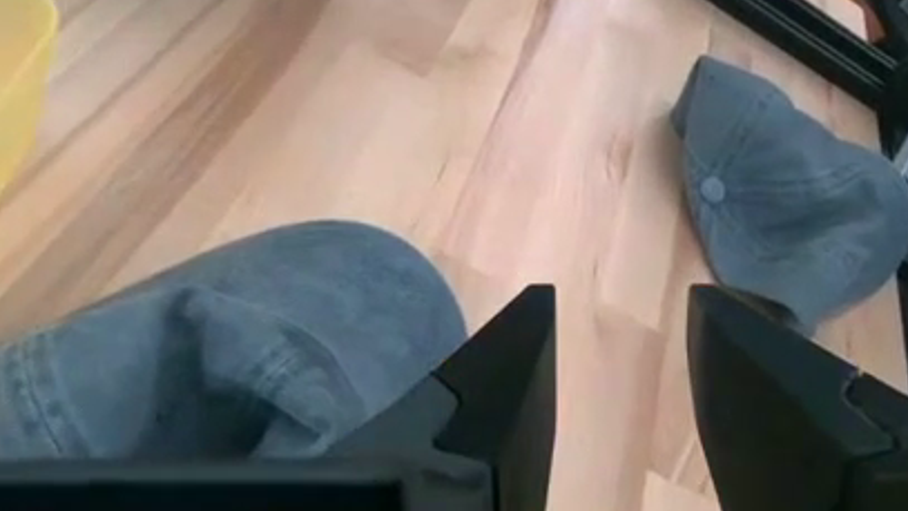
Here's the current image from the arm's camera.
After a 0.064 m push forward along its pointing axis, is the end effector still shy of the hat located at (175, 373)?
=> yes
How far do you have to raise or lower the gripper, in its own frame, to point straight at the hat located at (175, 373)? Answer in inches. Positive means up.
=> -3.1
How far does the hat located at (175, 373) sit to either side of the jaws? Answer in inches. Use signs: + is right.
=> -5.4
